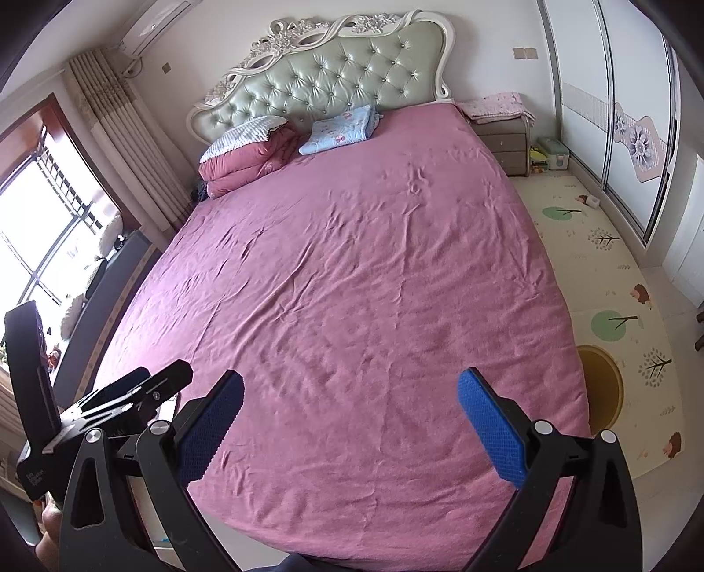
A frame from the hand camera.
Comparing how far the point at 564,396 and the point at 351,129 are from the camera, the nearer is the point at 564,396.
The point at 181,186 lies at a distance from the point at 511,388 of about 2.700 meters.
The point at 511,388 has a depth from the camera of 0.395 meters.
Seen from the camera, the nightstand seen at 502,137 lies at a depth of 1.301 meters.
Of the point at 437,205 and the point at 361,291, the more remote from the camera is the point at 437,205.
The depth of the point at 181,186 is 1.984 meters.
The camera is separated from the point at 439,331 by 0.519 meters.
